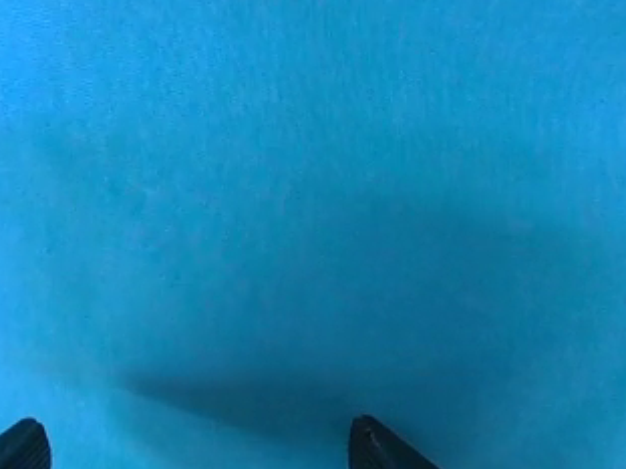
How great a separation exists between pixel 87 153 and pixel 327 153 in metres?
0.045

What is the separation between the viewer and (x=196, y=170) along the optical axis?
14.1 centimetres

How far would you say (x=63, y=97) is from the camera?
14.3cm

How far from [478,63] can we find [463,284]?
3.5 centimetres

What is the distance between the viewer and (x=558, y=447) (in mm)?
140

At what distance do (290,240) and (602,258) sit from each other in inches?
1.98

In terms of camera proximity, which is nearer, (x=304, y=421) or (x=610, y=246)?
(x=610, y=246)

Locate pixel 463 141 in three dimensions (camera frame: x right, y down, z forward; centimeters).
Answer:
(2.3, -1.4, 12.8)

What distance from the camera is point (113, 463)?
168 millimetres

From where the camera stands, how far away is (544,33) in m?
0.120

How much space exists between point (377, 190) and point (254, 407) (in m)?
0.051

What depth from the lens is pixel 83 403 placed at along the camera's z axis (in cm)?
16.5

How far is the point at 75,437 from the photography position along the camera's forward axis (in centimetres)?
16.9

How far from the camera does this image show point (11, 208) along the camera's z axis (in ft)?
0.505

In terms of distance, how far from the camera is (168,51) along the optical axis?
0.444 ft

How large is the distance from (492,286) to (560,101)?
31 millimetres

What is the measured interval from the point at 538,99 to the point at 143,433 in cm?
10.1

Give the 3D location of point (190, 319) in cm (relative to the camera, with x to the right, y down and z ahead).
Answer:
(-2.4, 1.6, 15.1)

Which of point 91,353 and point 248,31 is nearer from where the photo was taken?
point 248,31

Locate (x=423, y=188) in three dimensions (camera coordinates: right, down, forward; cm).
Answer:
(1.7, -0.7, 13.2)

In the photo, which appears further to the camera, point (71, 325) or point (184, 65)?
point (71, 325)
